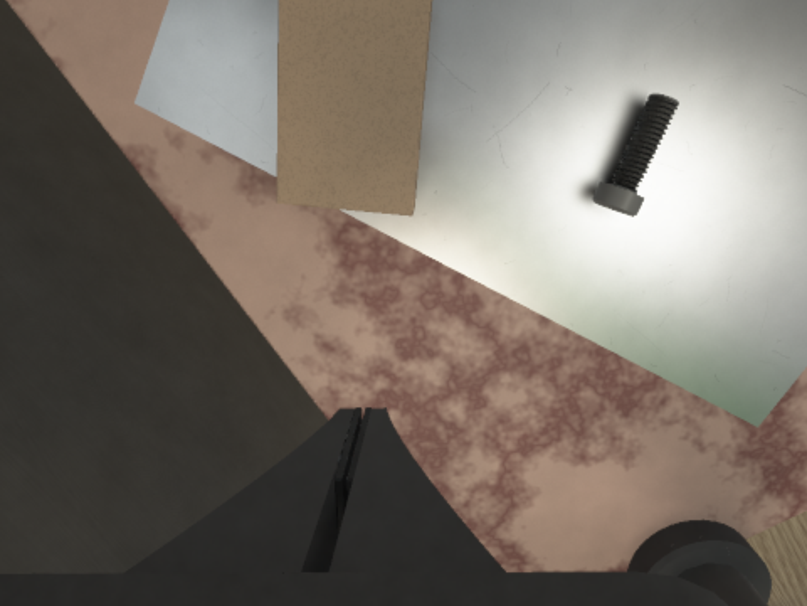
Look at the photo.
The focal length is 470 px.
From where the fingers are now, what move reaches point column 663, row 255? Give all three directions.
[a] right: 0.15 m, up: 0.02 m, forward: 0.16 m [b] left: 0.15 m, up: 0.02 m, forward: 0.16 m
a
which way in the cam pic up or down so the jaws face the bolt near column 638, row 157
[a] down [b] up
b
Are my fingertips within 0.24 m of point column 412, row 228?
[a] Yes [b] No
a
